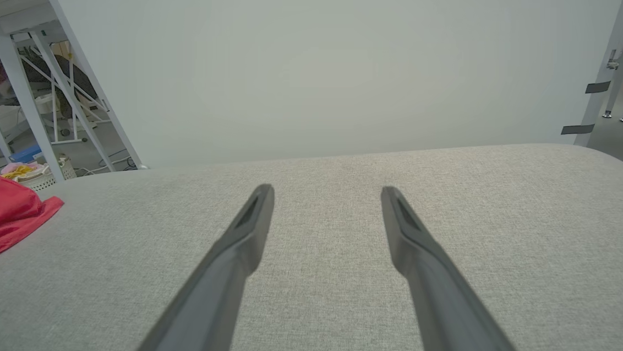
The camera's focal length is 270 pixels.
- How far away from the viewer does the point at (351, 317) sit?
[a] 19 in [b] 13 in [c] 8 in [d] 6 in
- c
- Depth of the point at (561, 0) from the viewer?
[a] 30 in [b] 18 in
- b
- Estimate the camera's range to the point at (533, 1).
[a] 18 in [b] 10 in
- a
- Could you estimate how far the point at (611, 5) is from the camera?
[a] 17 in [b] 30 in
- a
